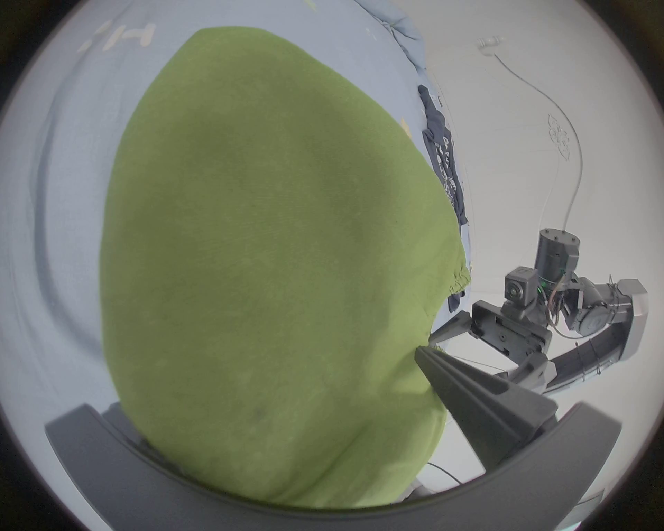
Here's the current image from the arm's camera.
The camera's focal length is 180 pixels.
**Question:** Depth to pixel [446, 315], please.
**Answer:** 366 millimetres

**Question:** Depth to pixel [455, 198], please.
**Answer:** 468 millimetres

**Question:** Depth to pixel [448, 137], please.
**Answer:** 430 millimetres

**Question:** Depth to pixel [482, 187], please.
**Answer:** 616 millimetres

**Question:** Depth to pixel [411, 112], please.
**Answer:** 257 millimetres

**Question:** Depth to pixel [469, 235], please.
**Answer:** 679 millimetres

